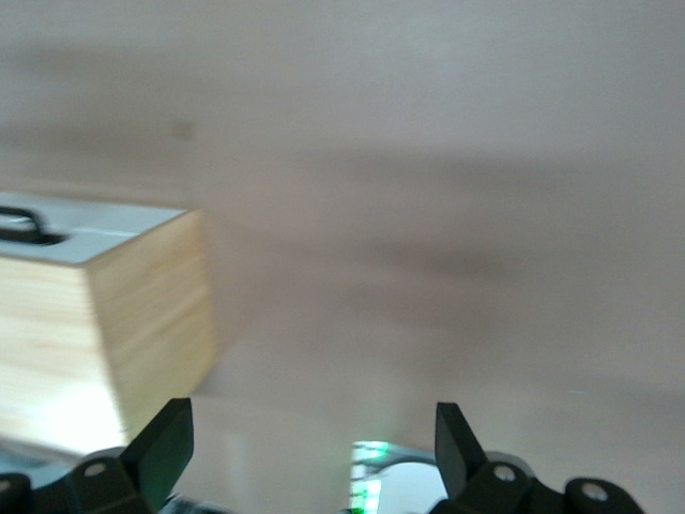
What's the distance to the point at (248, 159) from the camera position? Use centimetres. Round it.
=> 52 cm
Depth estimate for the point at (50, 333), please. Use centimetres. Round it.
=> 43 cm
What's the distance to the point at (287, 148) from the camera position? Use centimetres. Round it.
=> 50 cm
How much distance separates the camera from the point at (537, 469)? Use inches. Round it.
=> 24 in
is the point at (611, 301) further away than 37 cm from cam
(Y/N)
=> Y
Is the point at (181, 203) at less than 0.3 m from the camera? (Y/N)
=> N
